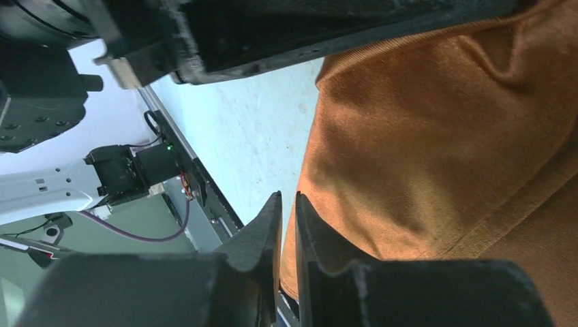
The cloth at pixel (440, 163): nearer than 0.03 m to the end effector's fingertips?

no

